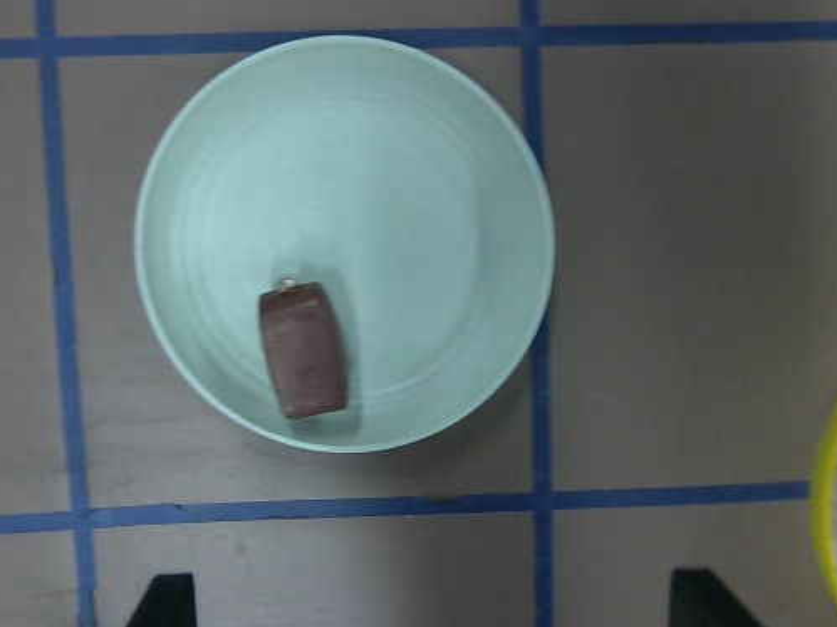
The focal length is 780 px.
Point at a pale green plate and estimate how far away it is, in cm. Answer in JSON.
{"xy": [349, 165], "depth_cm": 39.3}
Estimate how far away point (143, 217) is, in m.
0.369
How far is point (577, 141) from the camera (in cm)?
39.7
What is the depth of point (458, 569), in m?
0.413
